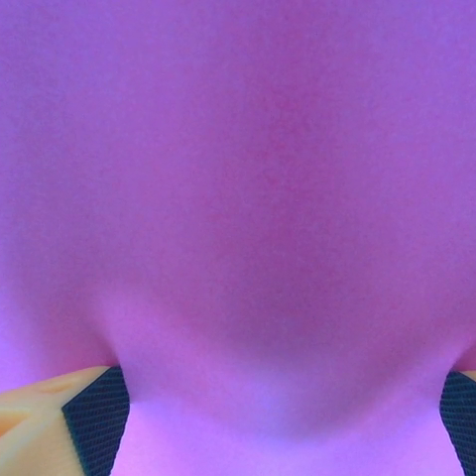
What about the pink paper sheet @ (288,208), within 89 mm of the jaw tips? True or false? true
